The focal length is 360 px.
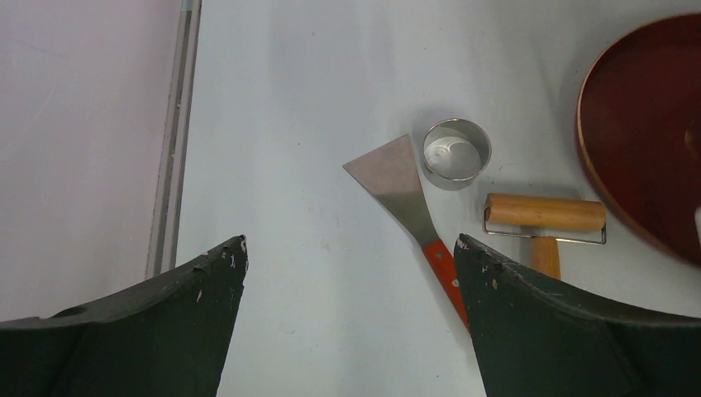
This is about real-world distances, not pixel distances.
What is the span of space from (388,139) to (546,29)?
244 millimetres

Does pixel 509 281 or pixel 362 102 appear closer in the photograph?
pixel 509 281

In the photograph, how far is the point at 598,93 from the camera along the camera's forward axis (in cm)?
39.8

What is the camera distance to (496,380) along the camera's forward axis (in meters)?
0.105

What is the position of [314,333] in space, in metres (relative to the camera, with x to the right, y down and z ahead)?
(-0.038, 0.134, 0.353)

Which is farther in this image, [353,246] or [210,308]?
[353,246]

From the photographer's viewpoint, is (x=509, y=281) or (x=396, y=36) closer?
(x=509, y=281)

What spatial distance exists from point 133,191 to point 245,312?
0.688ft

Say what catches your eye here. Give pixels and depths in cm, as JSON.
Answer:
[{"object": "plate", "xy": [644, 124], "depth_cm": 38.1}, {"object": "rolling pin", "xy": [546, 212], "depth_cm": 34.0}, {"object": "cutter", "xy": [456, 148], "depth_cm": 39.8}]

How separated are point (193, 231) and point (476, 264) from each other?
1.179 feet

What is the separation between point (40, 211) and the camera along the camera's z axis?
31.3cm

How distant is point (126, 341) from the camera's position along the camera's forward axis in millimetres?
70

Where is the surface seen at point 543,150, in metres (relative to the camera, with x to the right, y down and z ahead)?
(0.208, -0.053, 0.386)

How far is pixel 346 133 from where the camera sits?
0.419 meters

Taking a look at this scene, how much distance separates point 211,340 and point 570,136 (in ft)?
1.353

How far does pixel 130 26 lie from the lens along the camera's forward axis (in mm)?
442

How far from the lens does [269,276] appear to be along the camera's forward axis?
1.232 ft

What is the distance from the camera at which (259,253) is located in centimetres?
38.5
